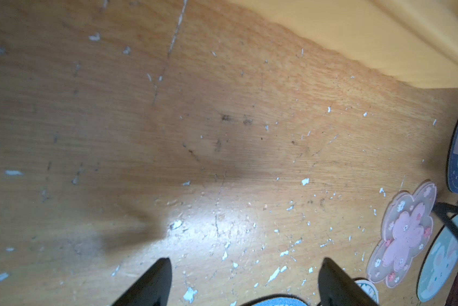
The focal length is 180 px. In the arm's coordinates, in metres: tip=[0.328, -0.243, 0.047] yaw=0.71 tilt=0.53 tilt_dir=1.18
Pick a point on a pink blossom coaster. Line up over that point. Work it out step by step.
Pink blossom coaster: pixel (406, 227)
Where the gripper would land: (214, 230)
Offset right in the image ≈ 0.279 m
Offset up in the image ≈ -0.073 m
Image right, in the arm's axes = (cos(yaw), sin(yaw)) = (cos(0.71), sin(0.71)) = (0.758, 0.652)
Image up, in the arm's axes = (-sin(yaw), cos(yaw)) = (-0.652, 0.758)
Move = offset right × image right + offset up × image up = 0.279 × (0.758, 0.652) + (-0.073) × (-0.652, 0.758) = (0.259, 0.127) m
Goal = tip + move = (0.328, -0.243) + (0.259, 0.127) = (0.587, -0.116) m
Length of the move = √(0.259² + 0.127²) = 0.288 m
Lined up to begin with (within 0.02 m)? 0.288 ≥ 0.02, so no
